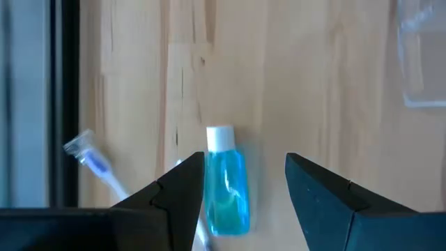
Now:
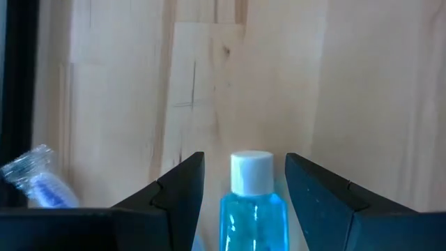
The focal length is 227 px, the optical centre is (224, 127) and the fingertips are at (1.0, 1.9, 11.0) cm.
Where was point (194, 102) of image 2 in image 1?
[183, 96]
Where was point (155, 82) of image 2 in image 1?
[157, 85]
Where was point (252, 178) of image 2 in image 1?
[220, 140]
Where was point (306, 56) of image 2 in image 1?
[254, 62]
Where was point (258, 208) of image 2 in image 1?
[225, 159]
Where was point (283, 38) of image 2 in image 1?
[239, 51]
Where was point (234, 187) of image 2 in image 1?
[209, 147]
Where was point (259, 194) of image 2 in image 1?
[225, 150]
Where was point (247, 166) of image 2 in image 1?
[216, 133]
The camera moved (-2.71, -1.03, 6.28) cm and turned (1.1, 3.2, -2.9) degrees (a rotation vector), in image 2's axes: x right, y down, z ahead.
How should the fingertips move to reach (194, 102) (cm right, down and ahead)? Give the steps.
Same point in image 1: (183, 96)
Lens distortion: small
Corrected for the turn = (183, 96) rotated by (-1.1, -3.2, 2.9) degrees = (171, 98)
Disparity in x = 171 − 194 = -23 px
Pixels from centre = 171 − 224 = -53 px
Depth = (focal length × move right − pixels from centre × move ahead) ÷ disparity = (227 × (-2.71) − (-53) × 6.28) ÷ (-23) = (-615.17 − (-332.84)) ÷ (-23) = -282.33 ÷ (-23) = 12.3 cm
Right of the camera = (x − centre x) × depth ÷ focal length = (194 − 224) × 12.3 ÷ 227 = -1.6 cm
Down from the camera = (y − centre y) × depth ÷ focal length = (102 − 127) × 12.3 ÷ 227 = -1.4 cm
Offset = (right, down, depth) − fingertips = (-1.6, -1.4, 12.3) − (1.0, 1.9, 11.0) = (-2.6, -3.3, 1.3) cm
Would the fingertips close on that exact spot? no
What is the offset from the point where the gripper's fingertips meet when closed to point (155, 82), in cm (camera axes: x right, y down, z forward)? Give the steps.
Same point in image 1: (157, 85)
Lens distortion: small, but the parallax is too slight for a reliable depth
Estimated depth ≈ 13.1 cm
Right of the camera = (x − centre x) × depth ÷ focal length = (155 − 224) × 13.1 ÷ 227 = -4.0 cm
Down from the camera = (y − centre y) × depth ÷ focal length = (82 − 127) × 13.1 ÷ 227 = -2.6 cm
Offset = (right, down, depth) − fingertips = (-4.0, -2.6, 13.1) − (1.0, 1.9, 11.0) = (-5.0, -4.5, 2.1) cm
Would the fingertips close on that exact spot? no
